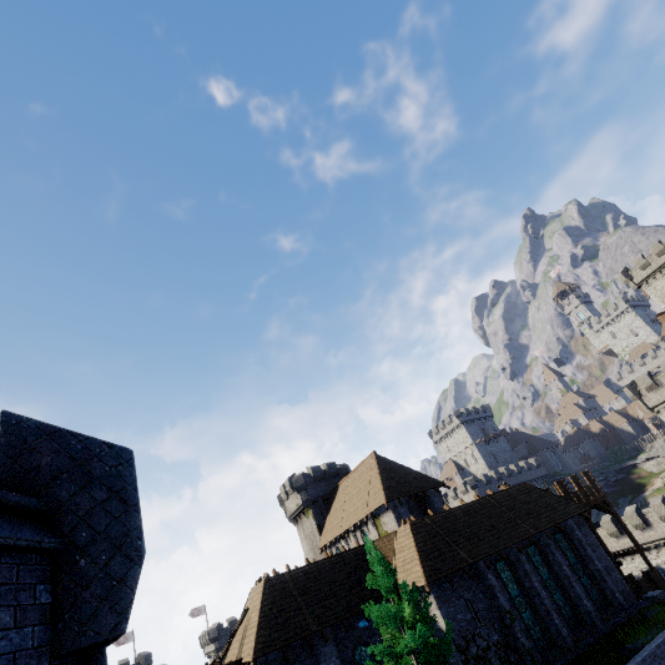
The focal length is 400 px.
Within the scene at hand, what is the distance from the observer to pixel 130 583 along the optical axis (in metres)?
3.58

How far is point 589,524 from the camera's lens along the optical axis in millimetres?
31027

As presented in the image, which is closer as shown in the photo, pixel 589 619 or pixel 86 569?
pixel 86 569

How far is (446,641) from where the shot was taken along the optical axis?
15.2 meters

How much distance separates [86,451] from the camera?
4.12 m

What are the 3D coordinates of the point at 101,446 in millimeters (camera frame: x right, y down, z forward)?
(-2536, 1262, 4240)

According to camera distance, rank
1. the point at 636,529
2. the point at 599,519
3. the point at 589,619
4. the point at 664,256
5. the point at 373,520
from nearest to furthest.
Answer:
the point at 589,619
the point at 373,520
the point at 636,529
the point at 664,256
the point at 599,519

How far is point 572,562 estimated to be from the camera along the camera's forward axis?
25753mm

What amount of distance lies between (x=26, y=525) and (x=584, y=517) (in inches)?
1346

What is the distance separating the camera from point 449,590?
69.7 ft

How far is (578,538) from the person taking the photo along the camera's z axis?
26.8 m

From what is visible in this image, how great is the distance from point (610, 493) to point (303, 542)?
63.3 meters

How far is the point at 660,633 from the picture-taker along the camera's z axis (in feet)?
65.4

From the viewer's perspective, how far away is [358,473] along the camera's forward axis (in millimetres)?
41220

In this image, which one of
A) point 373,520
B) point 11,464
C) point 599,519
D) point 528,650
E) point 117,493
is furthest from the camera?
point 599,519

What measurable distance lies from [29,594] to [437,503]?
120ft

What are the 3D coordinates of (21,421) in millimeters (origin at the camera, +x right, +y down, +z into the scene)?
(-3167, 917, 3928)

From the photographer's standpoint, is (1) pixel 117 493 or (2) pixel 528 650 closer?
(1) pixel 117 493

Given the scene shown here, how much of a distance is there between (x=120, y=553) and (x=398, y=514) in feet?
109

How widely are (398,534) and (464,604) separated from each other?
17.3ft

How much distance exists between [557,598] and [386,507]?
41.6 feet

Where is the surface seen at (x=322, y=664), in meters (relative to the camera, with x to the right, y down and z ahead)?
(-0.53, 16.68, 19.07)

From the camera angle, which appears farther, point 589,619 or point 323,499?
point 323,499
